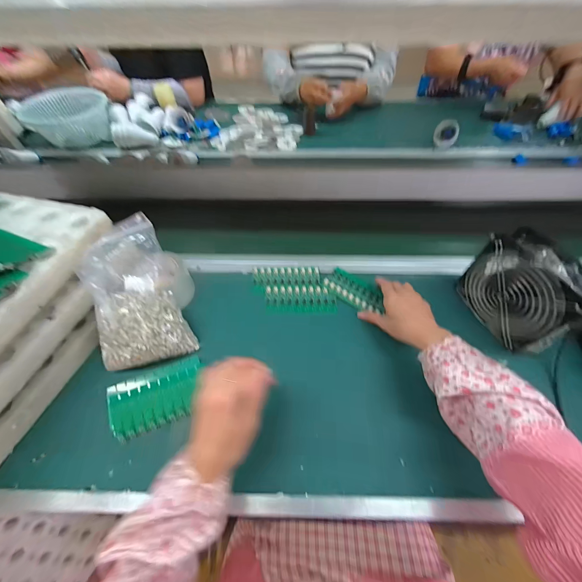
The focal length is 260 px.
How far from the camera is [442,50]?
3.339ft

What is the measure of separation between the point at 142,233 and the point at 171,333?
0.509ft

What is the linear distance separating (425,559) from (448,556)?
0.649 m

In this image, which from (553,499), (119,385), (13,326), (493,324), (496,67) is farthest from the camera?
(496,67)

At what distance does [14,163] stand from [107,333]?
83.2 cm

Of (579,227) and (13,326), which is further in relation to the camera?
(579,227)

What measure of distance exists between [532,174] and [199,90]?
1.166 m

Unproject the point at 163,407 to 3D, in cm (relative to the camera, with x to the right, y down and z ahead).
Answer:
(-18.9, 17.2, 38.3)

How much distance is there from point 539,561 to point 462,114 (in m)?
1.232

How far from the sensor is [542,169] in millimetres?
731

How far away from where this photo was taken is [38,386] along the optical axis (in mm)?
381

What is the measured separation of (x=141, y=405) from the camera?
0.382m

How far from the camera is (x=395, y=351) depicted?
0.440 meters

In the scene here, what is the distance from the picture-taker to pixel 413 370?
16.62 inches

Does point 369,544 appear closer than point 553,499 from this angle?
No

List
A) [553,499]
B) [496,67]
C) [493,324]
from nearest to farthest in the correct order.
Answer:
[553,499]
[493,324]
[496,67]

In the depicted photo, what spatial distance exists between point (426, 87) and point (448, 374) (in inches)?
57.24

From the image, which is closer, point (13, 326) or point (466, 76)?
point (13, 326)

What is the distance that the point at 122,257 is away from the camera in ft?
1.212

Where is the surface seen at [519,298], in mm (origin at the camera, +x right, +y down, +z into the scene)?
(349, 12, 396)

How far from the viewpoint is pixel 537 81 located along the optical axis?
1.000 m

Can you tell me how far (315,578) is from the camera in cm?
38.8

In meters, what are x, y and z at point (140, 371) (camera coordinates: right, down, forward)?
(-0.249, 0.133, 0.427)
